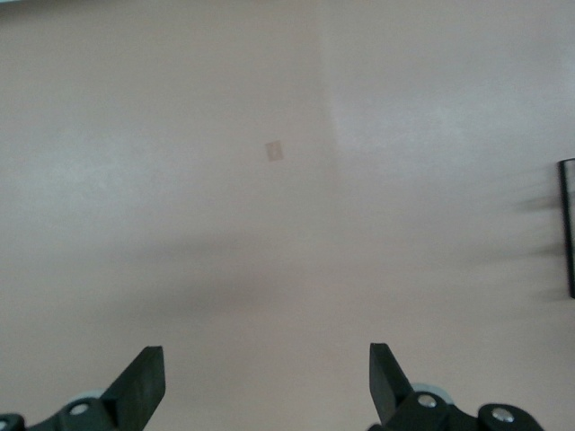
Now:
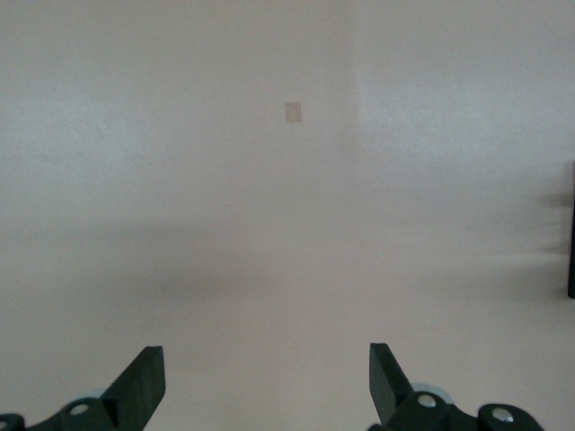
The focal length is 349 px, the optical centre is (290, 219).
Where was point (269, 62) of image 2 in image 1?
[247, 108]
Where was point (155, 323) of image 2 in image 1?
[171, 361]
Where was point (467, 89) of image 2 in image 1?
[438, 107]
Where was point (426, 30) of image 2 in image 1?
[390, 57]
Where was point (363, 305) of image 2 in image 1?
[365, 325]
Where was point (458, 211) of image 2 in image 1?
[446, 225]
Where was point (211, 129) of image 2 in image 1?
[201, 176]
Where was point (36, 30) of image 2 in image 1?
[38, 108]
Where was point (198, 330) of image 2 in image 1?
[211, 364]
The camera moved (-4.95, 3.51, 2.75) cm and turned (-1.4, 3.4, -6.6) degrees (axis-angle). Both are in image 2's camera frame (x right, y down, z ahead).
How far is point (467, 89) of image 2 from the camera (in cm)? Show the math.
Match in image 1: (438, 107)
Lens distortion: small
Corrected for the turn = (438, 107) rotated by (1.4, -3.4, 6.6) degrees = (427, 117)
Parallax in x = 427 - 467 = -40 px
Pixels from centre = 427 - 290 = 137 px
Depth = (focal length × move right - pixels from centre × move ahead) / parallax = (349 × (-4.95) - 137 × 2.75) / (-40) = (-1727.55 - 376.75) / (-40) = -2104.3 / (-40) = 52.6 cm
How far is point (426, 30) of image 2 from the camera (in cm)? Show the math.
Match in image 1: (390, 57)
Lens distortion: small
Corrected for the turn = (390, 57) rotated by (1.4, -3.4, 6.6) degrees = (387, 61)
Parallax in x = 387 - 426 = -39 px
Pixels from centre = 387 - 290 = 97 px
Depth = (focal length × move right - pixels from centre × move ahead) / parallax = (349 × (-4.95) - 97 × 2.75) / (-39) = (-1727.55 - 266.75) / (-39) = -1994.3 / (-39) = 51.1 cm
